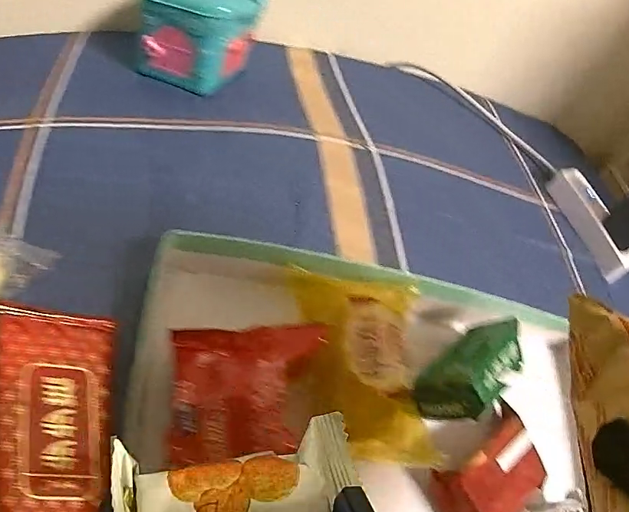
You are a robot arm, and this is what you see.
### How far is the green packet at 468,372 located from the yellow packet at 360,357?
about 5.9 centimetres

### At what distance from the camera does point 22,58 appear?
about 33.3 centimetres

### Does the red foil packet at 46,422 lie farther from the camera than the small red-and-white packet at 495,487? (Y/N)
N

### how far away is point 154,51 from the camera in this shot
about 33.2 centimetres

